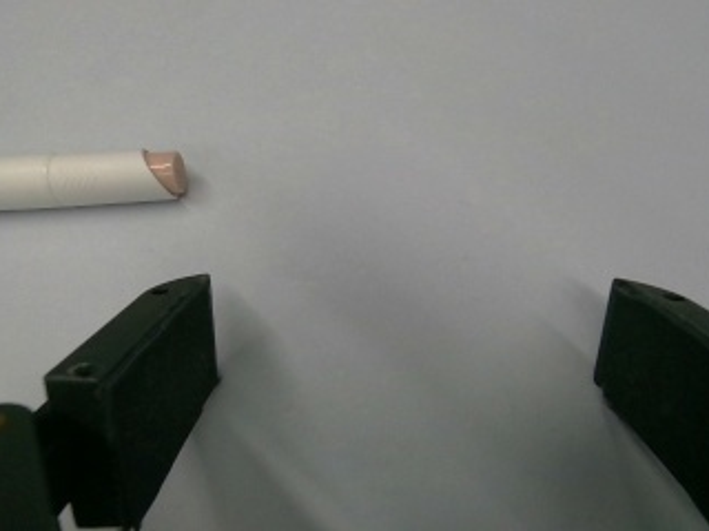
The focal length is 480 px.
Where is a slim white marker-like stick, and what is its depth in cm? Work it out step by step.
Position in the image: (49, 182)
Opposite edges: (36, 158), (39, 207)
Apparent size = √((39 − 36)² + (207 − 158)²) = 49 px
Real size ≈ 1.1 cm
Depth = focal length × real size ÷ apparent size = 480 × 1.1 ÷ 49 = 10.8 cm
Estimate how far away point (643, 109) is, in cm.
13.8
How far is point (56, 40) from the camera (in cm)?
14.9
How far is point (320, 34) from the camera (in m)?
0.15
